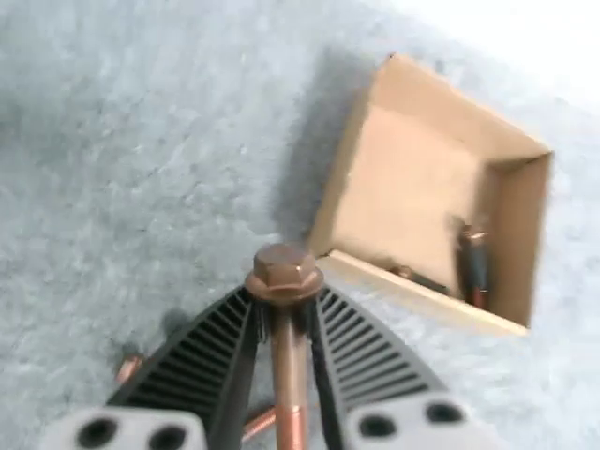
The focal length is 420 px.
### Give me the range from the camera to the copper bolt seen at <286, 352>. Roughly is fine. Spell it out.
twelve centimetres

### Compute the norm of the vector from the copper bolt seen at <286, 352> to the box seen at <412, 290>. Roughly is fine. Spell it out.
sixteen centimetres

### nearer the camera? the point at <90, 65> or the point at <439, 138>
the point at <90, 65>

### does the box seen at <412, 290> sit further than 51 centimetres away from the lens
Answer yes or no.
no

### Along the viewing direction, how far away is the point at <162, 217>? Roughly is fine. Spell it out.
twenty-six centimetres

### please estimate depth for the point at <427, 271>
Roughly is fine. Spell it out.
thirty-two centimetres

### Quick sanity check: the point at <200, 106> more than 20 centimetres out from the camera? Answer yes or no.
yes

